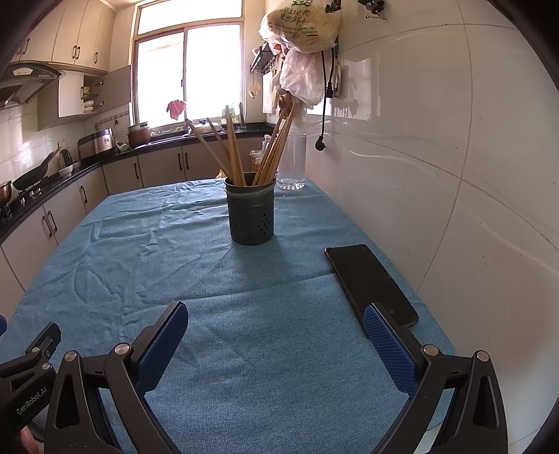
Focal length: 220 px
Please compare the dark grey holder at (251, 213) and the teal-blue woven cloth at (280, 314) and say which is nearer to the camera.
=> The teal-blue woven cloth
Would you say the spot at pixel (243, 308) is behind the spot at pixel (335, 88), depth-wise, from the camera's view? Reply YES or NO.
=> NO
Which one's nearer, the spot at pixel (412, 278) or the glossy black phone at (370, 279)?
=> The glossy black phone at (370, 279)
What depth does the camera see the spot at pixel (392, 155) at?
=> 40.7cm
The spot at pixel (409, 265) and the spot at pixel (120, 99): which is further from the camera?
=> The spot at pixel (120, 99)
Quick one: depth of the spot at pixel (117, 329)?
=> 18.9cm
